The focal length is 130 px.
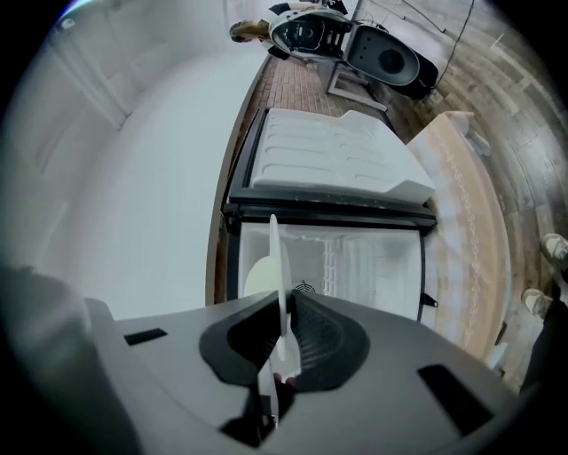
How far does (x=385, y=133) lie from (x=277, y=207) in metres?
0.43

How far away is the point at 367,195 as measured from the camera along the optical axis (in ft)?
0.68

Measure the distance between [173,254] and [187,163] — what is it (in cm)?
44.4

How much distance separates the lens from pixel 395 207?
20.6 cm

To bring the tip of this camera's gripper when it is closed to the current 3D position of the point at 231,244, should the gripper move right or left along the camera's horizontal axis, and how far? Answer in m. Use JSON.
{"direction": "left", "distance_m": 0.085}

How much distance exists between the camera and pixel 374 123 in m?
0.33

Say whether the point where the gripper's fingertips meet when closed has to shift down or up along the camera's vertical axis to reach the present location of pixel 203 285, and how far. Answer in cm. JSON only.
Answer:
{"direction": "down", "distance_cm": 18.0}

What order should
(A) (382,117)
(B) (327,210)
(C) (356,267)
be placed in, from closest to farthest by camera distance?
(B) (327,210)
(C) (356,267)
(A) (382,117)

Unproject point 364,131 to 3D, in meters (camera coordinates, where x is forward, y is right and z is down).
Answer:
(0.347, 0.254, -0.308)

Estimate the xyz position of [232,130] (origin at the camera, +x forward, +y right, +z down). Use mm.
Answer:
(622, -300, -530)

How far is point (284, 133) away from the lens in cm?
29.2

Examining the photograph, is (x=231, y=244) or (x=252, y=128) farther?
(x=252, y=128)

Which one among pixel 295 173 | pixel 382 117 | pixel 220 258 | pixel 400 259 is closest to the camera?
pixel 295 173

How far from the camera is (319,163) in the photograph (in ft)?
0.83

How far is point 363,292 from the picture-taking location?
15.66 inches

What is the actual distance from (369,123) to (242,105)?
0.82 metres

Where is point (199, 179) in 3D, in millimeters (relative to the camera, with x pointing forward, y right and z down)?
(543, -405, -218)

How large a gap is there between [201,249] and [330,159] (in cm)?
53.8

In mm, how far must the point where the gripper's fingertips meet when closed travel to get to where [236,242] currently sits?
135

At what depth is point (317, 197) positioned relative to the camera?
0.616 ft

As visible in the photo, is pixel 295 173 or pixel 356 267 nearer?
pixel 295 173

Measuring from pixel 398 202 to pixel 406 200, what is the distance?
2.9cm

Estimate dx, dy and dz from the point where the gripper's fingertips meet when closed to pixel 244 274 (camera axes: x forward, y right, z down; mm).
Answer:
(104, -62, 27)

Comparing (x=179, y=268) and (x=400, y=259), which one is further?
(x=179, y=268)

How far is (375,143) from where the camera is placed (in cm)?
33.2

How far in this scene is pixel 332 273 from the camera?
0.41 m

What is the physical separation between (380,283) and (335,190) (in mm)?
388
